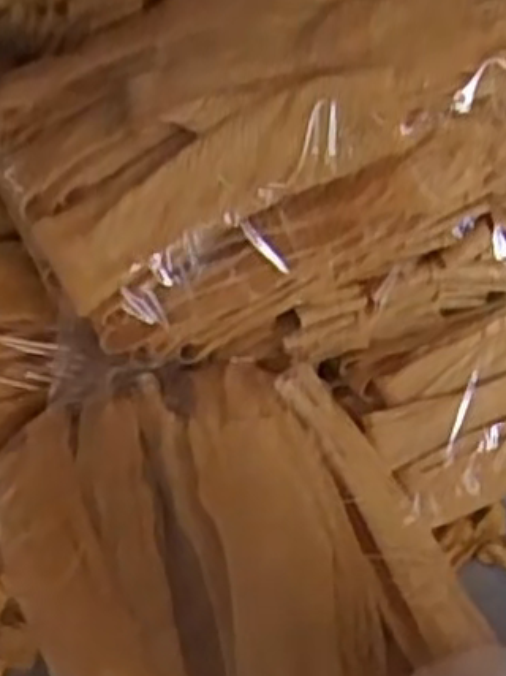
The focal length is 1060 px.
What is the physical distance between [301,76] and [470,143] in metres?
0.140

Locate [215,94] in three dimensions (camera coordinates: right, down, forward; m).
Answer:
(-0.025, -0.173, 0.815)

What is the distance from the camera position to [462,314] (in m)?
0.940

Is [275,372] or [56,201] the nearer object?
[56,201]

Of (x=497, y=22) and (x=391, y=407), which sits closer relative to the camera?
(x=497, y=22)

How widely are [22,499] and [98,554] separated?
0.283 feet

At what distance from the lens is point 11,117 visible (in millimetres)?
879

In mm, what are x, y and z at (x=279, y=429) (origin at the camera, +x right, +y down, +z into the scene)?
(20, 72, 832)

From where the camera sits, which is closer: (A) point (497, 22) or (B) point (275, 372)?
(A) point (497, 22)

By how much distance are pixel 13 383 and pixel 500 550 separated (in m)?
0.440

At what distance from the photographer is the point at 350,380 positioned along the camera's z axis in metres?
0.971

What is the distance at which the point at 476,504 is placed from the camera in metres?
0.940

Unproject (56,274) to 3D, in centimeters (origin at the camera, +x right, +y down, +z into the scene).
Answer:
(-14.4, -4.4, 82.4)

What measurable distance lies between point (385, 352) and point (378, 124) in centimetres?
22.4

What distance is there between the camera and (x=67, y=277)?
2.686 ft

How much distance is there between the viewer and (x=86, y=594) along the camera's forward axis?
761 millimetres

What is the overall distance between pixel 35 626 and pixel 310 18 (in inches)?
19.71

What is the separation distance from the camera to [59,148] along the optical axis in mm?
857

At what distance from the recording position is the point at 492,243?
0.886 metres

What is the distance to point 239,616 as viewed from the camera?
723mm

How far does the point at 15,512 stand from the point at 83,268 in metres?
0.189
